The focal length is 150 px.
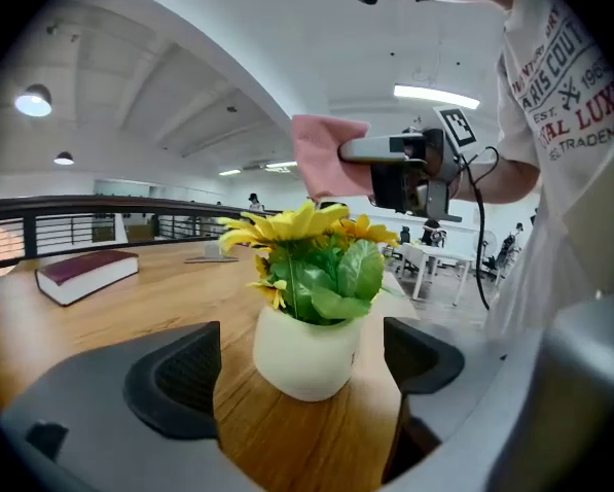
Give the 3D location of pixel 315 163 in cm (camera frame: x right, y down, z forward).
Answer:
(0.9, -9.4, 16.4)

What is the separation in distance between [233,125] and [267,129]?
2.910ft

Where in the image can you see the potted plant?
[309,313]

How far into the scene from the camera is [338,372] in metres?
0.11

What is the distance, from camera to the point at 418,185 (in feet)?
0.55

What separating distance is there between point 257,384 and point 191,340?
0.09 m

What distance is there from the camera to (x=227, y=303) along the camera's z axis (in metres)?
0.25

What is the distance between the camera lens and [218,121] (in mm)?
2999

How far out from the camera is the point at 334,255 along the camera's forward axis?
5.42 inches

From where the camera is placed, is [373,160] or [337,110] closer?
[373,160]

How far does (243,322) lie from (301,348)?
138mm

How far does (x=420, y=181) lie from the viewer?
16.7 centimetres

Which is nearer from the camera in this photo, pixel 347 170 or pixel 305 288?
pixel 305 288

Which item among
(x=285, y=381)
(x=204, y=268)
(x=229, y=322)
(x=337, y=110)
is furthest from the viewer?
(x=337, y=110)

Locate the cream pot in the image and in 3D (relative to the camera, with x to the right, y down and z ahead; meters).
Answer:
(302, 355), at (-0.003, 0.082, 0.101)

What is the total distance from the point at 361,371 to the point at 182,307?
0.27 metres

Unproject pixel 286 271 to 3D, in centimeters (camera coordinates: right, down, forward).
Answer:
(-1.6, 2.0, 12.0)

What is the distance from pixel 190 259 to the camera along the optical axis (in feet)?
1.43

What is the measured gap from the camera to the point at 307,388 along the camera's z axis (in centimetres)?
10.0
